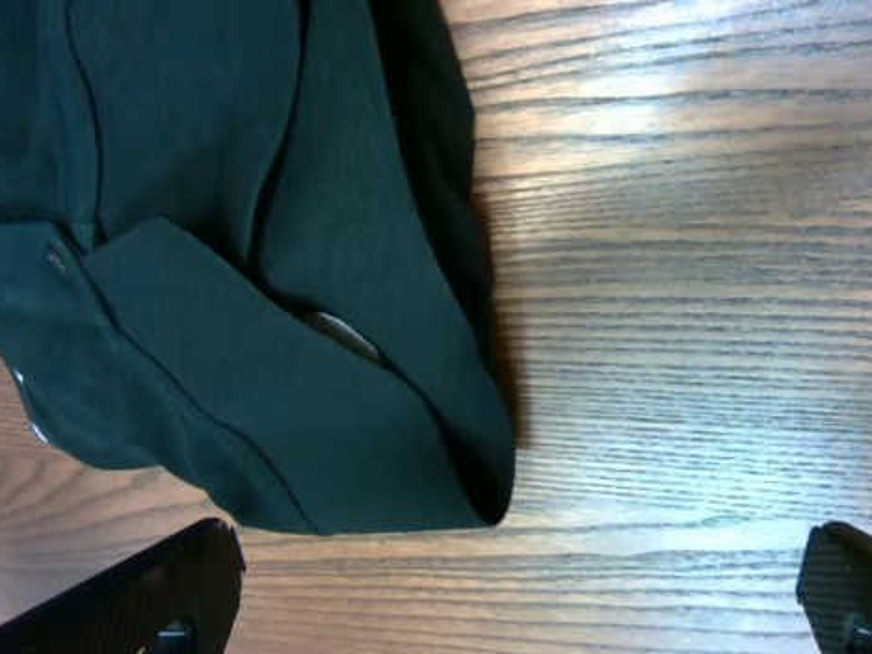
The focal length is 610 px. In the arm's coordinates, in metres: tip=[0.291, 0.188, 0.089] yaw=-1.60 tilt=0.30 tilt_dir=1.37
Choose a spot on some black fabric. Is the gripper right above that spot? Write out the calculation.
Black fabric: pixel (194, 196)
Where the gripper would land: (619, 333)
Offset right in the image: about -0.142 m
Offset up in the image: about 0.036 m
Image right, in the arm's axes = (cos(yaw), sin(yaw)) = (cos(-1.60), sin(-1.60)) = (-0.029, -1.000)
Image up, in the arm's axes = (-sin(yaw), cos(yaw)) = (1.000, -0.029)
Move = offset right * image right + offset up * image up = -0.142 * (-0.029, -1.000) + 0.036 * (1.000, -0.029) = (0.040, 0.141) m
Goal = tip + move = (0.291, 0.188) + (0.040, 0.141) = (0.331, 0.329) m
Length of the move = sqrt(0.040^2 + 0.141^2) = 0.147 m
Lined up (within 0.02 m)? 0.147 >= 0.02, so no
